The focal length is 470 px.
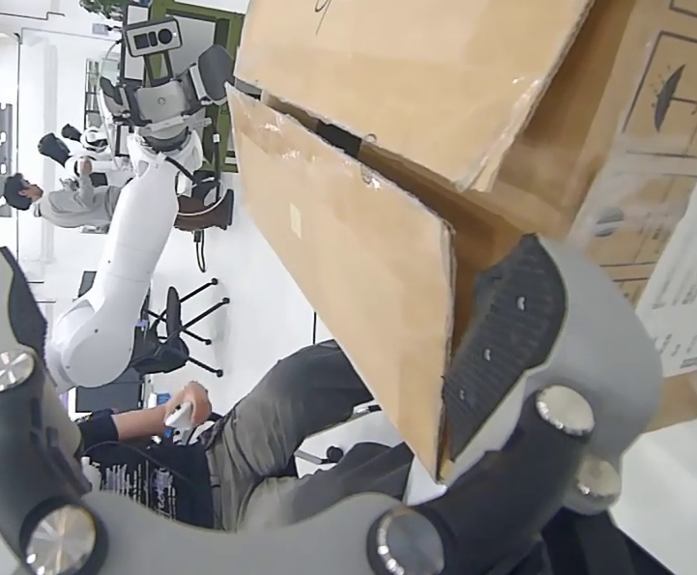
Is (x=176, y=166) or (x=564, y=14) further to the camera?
(x=176, y=166)

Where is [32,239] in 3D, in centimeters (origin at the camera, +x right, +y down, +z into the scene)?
(-380.8, -54.2, 498.3)

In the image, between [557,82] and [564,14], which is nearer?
[564,14]

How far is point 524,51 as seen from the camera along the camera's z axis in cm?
12.2

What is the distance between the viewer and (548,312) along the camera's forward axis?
3.40 inches

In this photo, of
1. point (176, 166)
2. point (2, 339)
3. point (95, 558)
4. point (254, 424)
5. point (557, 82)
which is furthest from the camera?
point (254, 424)

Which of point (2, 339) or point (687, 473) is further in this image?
point (687, 473)

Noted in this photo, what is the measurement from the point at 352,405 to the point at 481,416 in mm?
1022

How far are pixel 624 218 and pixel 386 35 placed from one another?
105 mm

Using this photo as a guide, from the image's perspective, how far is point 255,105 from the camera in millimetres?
304

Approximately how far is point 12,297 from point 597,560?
0.386ft

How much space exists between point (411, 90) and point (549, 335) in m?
0.10

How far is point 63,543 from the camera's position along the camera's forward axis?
54 mm

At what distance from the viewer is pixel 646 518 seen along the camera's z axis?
305 millimetres

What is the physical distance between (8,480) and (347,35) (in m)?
0.20

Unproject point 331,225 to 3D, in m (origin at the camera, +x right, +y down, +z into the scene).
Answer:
(-0.008, -0.029, 0.219)

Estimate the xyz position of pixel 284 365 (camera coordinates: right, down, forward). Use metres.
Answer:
(-0.152, 0.182, 1.109)

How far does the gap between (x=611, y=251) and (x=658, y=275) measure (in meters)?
0.03

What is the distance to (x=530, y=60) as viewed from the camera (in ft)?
0.40

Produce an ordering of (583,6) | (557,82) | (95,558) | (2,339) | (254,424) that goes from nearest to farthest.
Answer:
(95,558)
(2,339)
(583,6)
(557,82)
(254,424)

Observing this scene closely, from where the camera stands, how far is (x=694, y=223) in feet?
0.57

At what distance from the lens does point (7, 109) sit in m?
5.16

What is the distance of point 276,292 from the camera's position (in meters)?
2.49
